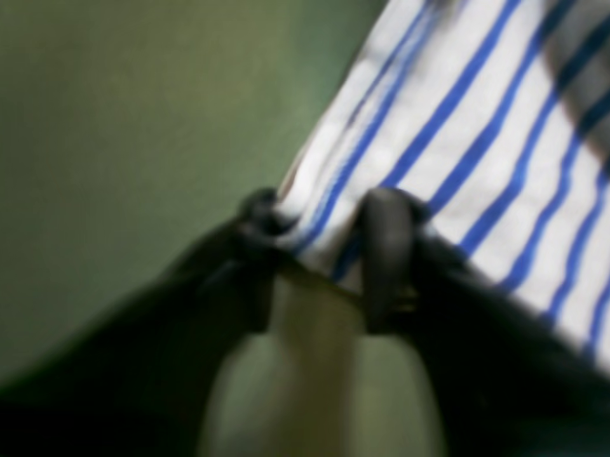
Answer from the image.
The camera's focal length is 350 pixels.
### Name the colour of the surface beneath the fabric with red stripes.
Green; the stripes are blue, not red.

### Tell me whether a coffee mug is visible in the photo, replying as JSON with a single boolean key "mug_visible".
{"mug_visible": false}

### Where along the depth axis is the point located at column 70, row 159, counting from the camera?
123 mm

### How far away from the viewer does pixel column 383, row 353 sit?
127 mm

### Depth reading at pixel column 307, row 239?
117 mm

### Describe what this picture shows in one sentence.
A blurry close-up shows dark gripper fingers at the corner of a striped piece of fabric lying on a plain surface.

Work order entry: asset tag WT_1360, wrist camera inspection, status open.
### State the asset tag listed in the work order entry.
The asset tag is WT_1360.

